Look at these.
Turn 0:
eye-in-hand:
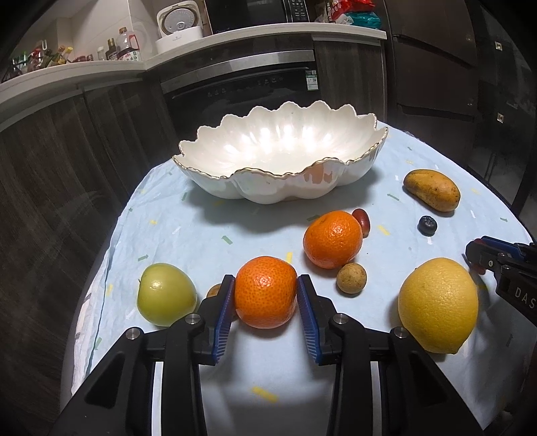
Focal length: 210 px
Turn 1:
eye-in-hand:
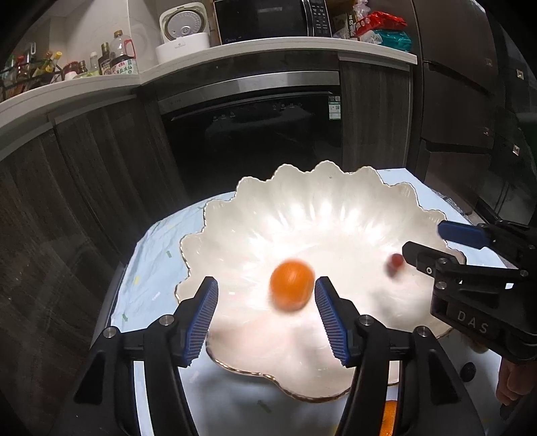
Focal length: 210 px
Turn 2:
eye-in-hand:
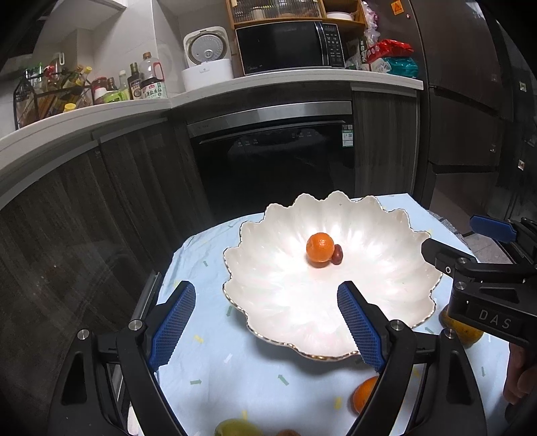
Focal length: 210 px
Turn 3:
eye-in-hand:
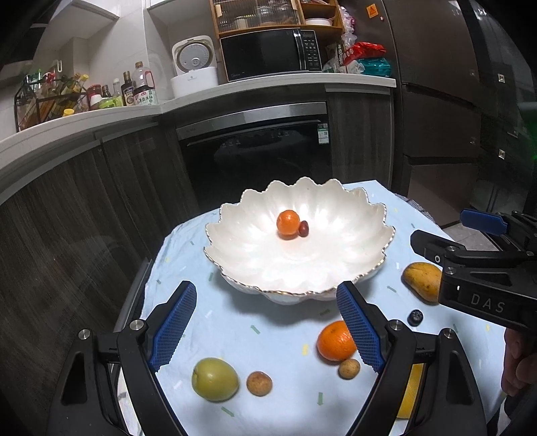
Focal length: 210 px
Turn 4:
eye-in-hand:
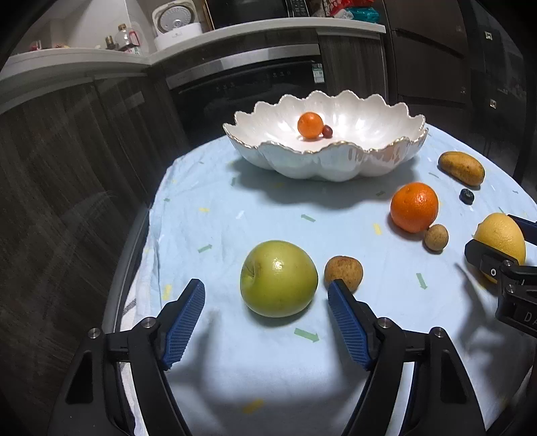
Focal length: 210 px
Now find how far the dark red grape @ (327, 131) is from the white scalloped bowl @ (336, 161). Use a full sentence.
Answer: As the crow flies, the white scalloped bowl @ (336, 161) to the dark red grape @ (327, 131) is 17.1 cm.
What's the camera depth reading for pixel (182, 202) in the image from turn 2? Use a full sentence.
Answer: The camera is separated from pixel (182, 202) in the image from turn 2 by 65.3 cm.
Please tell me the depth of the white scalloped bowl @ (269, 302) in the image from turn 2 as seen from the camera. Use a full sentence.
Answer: The white scalloped bowl @ (269, 302) in the image from turn 2 appears at a camera distance of 25.8 cm.
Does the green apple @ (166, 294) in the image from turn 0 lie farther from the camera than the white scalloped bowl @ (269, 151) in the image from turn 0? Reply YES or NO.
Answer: NO
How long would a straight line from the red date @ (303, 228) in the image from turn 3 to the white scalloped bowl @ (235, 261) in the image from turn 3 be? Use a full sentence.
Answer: The real-world distance between the red date @ (303, 228) in the image from turn 3 and the white scalloped bowl @ (235, 261) in the image from turn 3 is approximately 13.2 cm.
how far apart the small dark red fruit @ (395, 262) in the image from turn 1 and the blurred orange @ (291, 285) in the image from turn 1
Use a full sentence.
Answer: In the real scene, the small dark red fruit @ (395, 262) in the image from turn 1 and the blurred orange @ (291, 285) in the image from turn 1 are separated by 13.3 cm, point to point.
